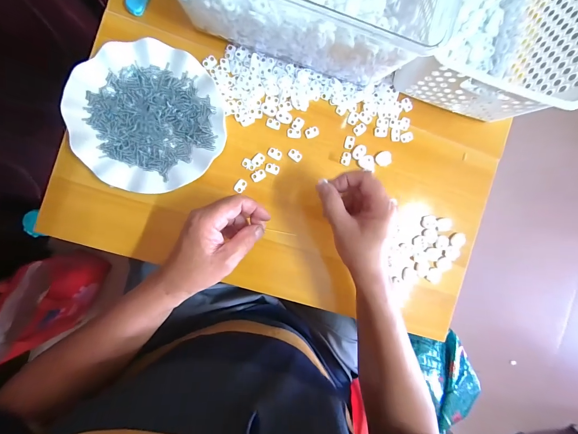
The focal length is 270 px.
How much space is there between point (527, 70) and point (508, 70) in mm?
26

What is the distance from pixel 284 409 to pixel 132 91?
0.40m

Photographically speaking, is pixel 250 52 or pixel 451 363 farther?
pixel 451 363

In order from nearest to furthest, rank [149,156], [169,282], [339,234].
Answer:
1. [169,282]
2. [339,234]
3. [149,156]

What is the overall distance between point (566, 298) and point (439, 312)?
1.07 meters

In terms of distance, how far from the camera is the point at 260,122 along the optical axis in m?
0.38

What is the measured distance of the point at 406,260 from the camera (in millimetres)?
410

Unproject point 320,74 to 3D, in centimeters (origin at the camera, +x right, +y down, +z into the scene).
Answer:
(4.4, -19.9, 38.4)

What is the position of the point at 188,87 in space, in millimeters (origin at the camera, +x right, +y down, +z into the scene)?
(-130, -168, 357)

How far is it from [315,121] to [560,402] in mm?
1642

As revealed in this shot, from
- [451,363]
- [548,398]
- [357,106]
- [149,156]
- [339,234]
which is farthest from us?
[548,398]

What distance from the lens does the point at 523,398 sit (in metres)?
1.32

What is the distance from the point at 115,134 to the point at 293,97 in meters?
0.24

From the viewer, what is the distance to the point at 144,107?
35.3 cm

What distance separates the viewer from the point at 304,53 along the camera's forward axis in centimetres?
37.5

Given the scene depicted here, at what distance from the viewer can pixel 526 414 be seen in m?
1.31

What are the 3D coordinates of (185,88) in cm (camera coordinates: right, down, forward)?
(-13.5, -16.7, 35.7)

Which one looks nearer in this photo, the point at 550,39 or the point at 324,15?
the point at 324,15

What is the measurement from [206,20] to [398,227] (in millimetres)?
367

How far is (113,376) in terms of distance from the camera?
0.946ft

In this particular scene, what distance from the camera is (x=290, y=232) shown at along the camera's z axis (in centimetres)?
40.3

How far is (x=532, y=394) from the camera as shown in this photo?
1.28 meters

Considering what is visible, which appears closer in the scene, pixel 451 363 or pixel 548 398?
pixel 451 363
